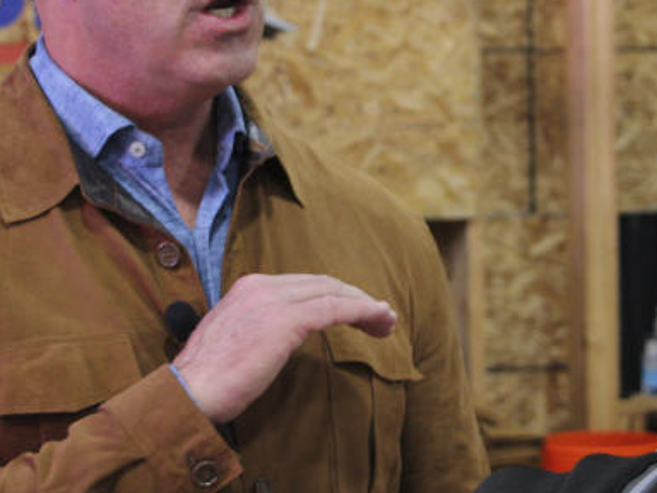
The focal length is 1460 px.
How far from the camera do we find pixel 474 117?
5450 millimetres

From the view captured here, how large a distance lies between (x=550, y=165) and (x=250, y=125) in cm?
392

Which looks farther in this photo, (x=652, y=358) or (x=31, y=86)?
(x=652, y=358)

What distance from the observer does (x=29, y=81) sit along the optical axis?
1.95 m

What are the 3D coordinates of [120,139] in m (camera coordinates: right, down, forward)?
(-0.27, -0.14, 1.94)

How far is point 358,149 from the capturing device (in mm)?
5355

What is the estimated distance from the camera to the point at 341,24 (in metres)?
5.33

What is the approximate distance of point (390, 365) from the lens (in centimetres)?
197

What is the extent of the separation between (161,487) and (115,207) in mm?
394

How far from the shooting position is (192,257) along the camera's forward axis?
1.87m

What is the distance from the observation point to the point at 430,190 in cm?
540

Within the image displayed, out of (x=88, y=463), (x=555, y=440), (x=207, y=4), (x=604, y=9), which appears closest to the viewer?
(x=88, y=463)

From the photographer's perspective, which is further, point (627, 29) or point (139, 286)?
point (627, 29)

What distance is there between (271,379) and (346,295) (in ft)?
0.42

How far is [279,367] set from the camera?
1.63 meters

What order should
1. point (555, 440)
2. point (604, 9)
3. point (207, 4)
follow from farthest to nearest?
point (604, 9), point (555, 440), point (207, 4)

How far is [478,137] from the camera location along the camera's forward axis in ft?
17.9

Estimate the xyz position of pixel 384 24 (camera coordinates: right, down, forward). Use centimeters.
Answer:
(21, -82, 537)

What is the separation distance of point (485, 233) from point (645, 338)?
2.50 ft

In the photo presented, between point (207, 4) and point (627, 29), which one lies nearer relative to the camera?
point (207, 4)

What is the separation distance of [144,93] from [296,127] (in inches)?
135

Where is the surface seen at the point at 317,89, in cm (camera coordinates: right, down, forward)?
(-4, -57, 531)

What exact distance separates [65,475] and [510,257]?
14.1 feet
